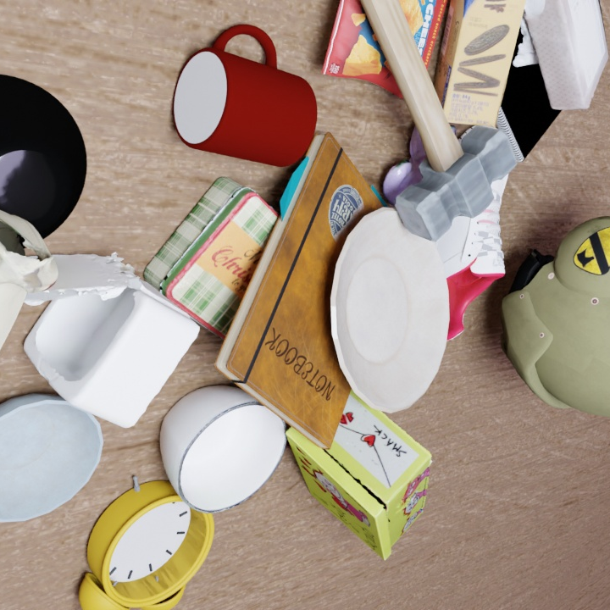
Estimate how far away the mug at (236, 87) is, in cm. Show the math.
Edge pixels: (172, 101), (316, 101)
Actual size ≈ 11.0 cm
Size in the image = 316 - 172 = 144 px
Focal length ≈ 780 px
Distance from the camera = focal length × actual size / size in the image = 780 × 11.0 / 144 = 59.6 cm
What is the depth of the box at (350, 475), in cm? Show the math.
Edge pixels: (287, 428), (404, 532)
Actual size ≈ 16.2 cm
Size in the image = √((404 - 287)² + (532 - 428)²) = 157 px
Distance from the camera = focal length × actual size / size in the image = 780 × 16.2 / 157 = 80.5 cm
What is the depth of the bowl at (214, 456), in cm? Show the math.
Edge pixels: (222, 385), (222, 510)
Actual size ≈ 11.6 cm
Size in the image = 510 - 385 = 125 px
Distance from the camera = focal length × actual size / size in the image = 780 × 11.6 / 125 = 72.4 cm
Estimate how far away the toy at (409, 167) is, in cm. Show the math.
Edge pixels: (422, 141), (386, 200)
Actual size ≈ 6.9 cm
Size in the image = √((422 - 386)² + (200 - 141)²) = 69 px
Distance from the camera = focal length × actual size / size in the image = 780 × 6.9 / 69 = 78.0 cm
